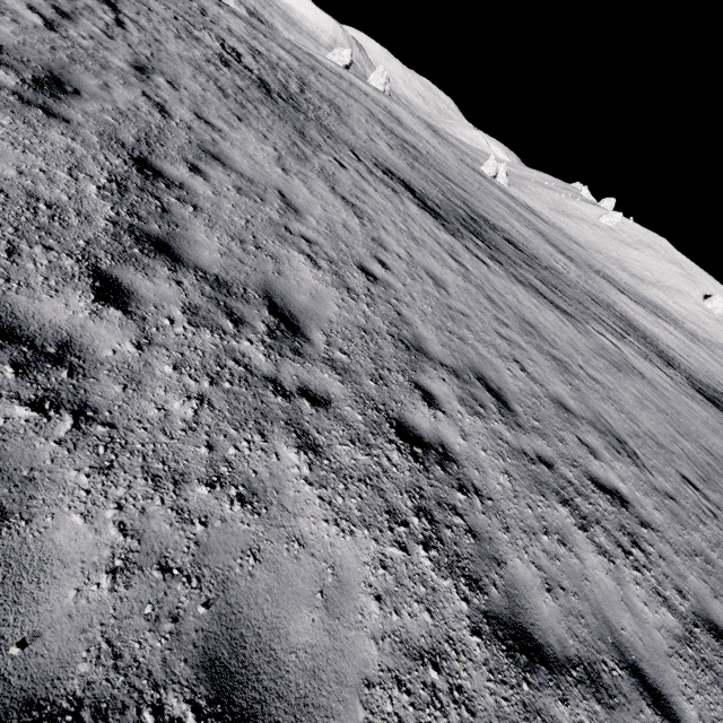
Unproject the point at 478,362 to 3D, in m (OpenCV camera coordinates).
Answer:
(2.36, 0.01, 7.29)

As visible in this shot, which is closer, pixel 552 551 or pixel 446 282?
pixel 552 551

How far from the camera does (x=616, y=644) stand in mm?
3906

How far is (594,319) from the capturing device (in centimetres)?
1939

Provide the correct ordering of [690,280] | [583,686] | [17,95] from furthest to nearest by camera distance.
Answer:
[690,280]
[17,95]
[583,686]

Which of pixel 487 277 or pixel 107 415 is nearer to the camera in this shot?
pixel 107 415

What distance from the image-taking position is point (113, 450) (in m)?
2.64

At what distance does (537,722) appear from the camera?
288 centimetres

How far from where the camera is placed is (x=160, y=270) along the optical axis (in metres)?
4.24

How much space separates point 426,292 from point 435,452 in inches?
194

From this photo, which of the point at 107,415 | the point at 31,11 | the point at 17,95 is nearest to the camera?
the point at 107,415

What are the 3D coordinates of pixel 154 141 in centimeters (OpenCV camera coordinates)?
(-372, -394, 648)

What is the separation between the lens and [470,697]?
275 cm

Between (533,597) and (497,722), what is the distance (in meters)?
1.32

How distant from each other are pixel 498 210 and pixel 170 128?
34446mm

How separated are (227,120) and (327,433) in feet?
32.5

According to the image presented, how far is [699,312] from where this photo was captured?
5819 centimetres

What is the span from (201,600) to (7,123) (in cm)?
617

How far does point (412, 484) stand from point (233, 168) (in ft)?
23.8

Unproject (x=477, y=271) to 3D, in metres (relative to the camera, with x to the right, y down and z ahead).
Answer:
(4.11, -3.19, 12.84)

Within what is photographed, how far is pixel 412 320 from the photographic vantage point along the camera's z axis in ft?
23.1

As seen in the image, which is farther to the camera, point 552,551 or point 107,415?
point 552,551

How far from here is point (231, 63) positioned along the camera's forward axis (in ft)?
51.0
